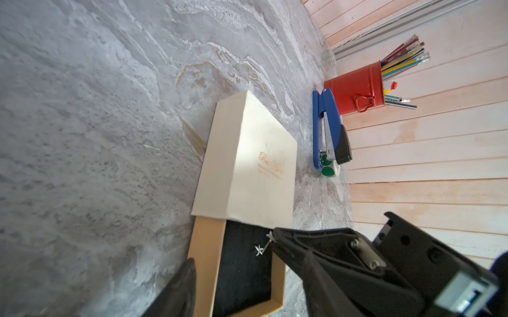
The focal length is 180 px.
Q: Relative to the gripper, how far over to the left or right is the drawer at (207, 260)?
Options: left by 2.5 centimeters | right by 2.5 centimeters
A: left by 2.5 centimeters
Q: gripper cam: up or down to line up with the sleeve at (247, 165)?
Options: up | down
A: up
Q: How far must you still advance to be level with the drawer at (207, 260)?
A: 0.9 centimeters.
